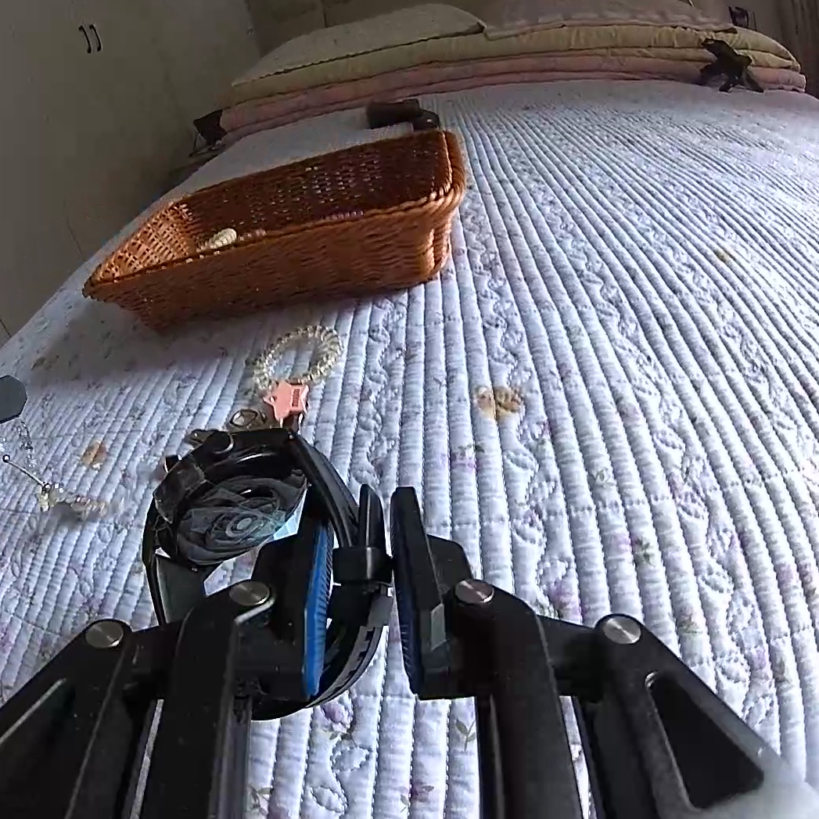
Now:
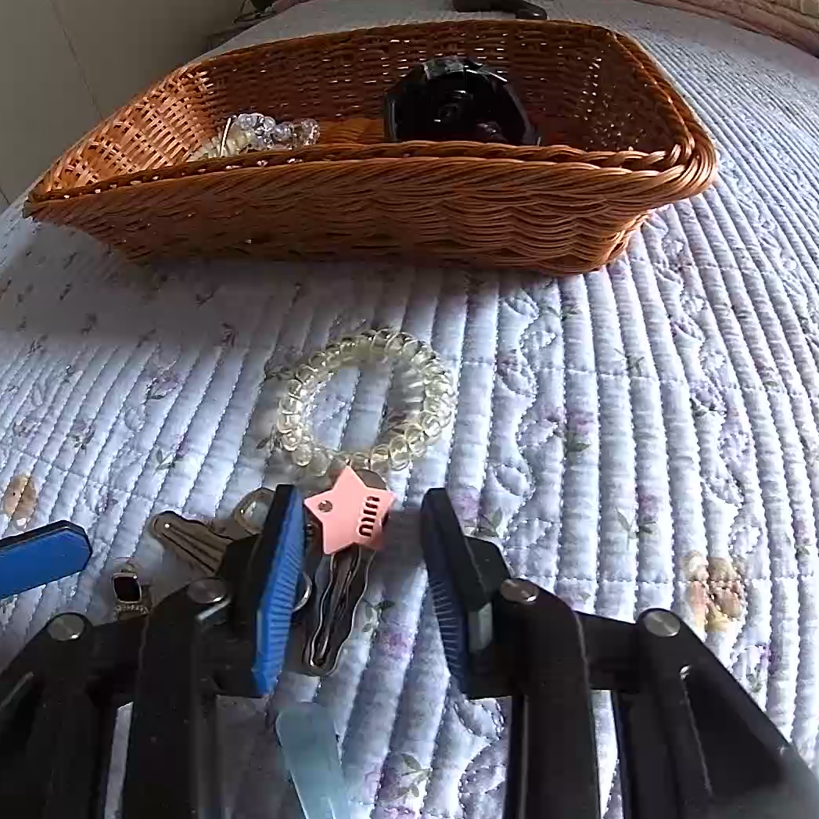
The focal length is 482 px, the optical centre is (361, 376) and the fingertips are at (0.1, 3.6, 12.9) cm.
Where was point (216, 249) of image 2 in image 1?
[208, 311]
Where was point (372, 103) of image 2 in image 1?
[299, 214]
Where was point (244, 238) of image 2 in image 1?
[225, 301]
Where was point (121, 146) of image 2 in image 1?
[138, 256]
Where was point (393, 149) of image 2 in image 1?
[296, 229]
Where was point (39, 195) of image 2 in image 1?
[93, 283]
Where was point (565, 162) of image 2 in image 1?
[374, 216]
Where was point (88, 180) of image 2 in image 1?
[120, 274]
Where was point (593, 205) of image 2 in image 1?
[396, 235]
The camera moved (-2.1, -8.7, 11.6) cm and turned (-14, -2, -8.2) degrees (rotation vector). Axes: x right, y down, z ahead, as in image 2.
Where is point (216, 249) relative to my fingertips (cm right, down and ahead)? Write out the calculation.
Same point in image 1: (208, 311)
Lens distortion: small
With the camera's turn undone = (208, 311) rotated by (14, 2, 8.2) degrees = (236, 164)
Disparity in y = 164 − 249 = -85 px
Pixels from centre = 164 − 376 = -212 px
Depth = (focal length × move down − pixels from centre × move ahead) / disparity = (482 × (-8.7) − (-212) × 11.6) / (-85) = (-4193.4 − (-2459.2)) / (-85) = -1734.2 / (-85) = 20.4 cm
Right of the camera ≈ -6.5 cm
Down from the camera ≈ -5.7 cm
From the fingertips = (right, down, depth) − fingertips = (-6.5, -5.7, 20.4) − (0.1, 3.6, 12.9) = (-6.6, -9.3, 7.5) cm
Between the fingers? no
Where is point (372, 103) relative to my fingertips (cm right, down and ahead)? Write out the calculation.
Same point in image 1: (299, 214)
Lens distortion: too large to triangulate
Estimated depth ≈ 25.8 cm
Right of the camera ≈ 0.7 cm
Down from the camera ≈ -16.5 cm
From the fingertips = (right, down, depth) − fingertips = (0.7, -16.5, 25.8) − (0.1, 3.6, 12.9) = (0.6, -20.1, 12.9) cm
Between the fingers? no
